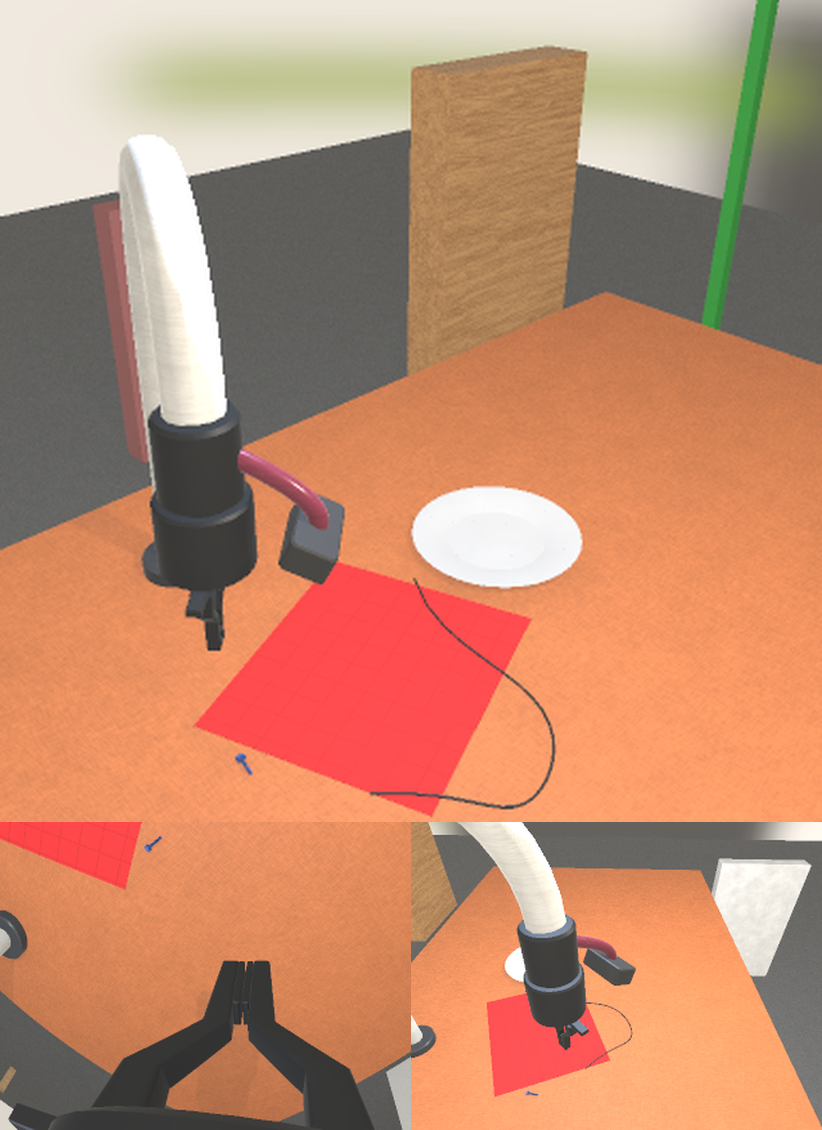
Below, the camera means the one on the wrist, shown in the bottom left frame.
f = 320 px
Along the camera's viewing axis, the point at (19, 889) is 465 millimetres out.
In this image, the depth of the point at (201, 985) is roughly 504 millimetres.
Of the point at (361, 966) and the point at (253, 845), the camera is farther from the point at (361, 966).
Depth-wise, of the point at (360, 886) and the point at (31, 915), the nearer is the point at (360, 886).
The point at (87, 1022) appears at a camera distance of 620 millimetres.
